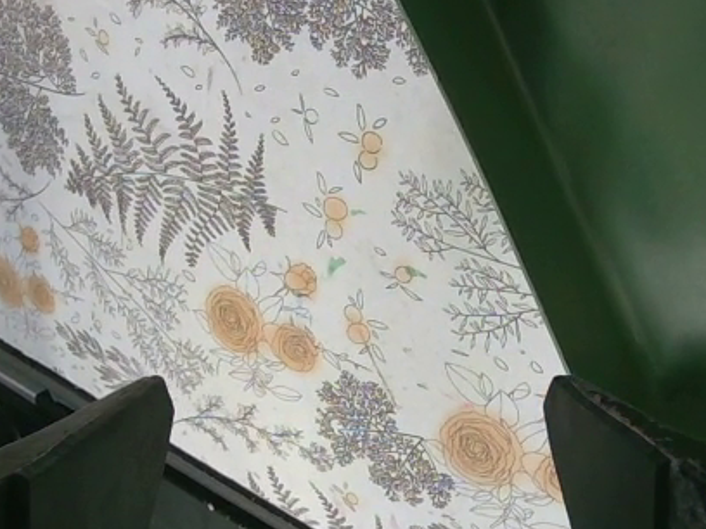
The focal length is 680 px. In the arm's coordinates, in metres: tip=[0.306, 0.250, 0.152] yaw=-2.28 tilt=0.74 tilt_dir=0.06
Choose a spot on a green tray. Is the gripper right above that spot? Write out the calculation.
Green tray: pixel (668, 108)
Where the gripper would land: (552, 243)
Offset right in the picture ~ 0.035 m
Offset up in the picture ~ 0.051 m
Picture right, in the arm's axes = (cos(yaw), sin(yaw)) = (cos(-2.28), sin(-2.28)) = (-0.651, -0.759)
Picture up, in the arm's axes = (-sin(yaw), cos(yaw)) = (0.759, -0.651)
Move = offset right * picture right + offset up * picture up = 0.035 * (-0.651, -0.759) + 0.051 * (0.759, -0.651) = (0.016, -0.060) m
Goal = tip + move = (0.306, 0.250) + (0.016, -0.060) = (0.322, 0.190) m
Length of the move = sqrt(0.016**2 + (-0.060)**2) = 0.062 m
Lined up (within 0.02 m)? 0.062 >= 0.02, so no
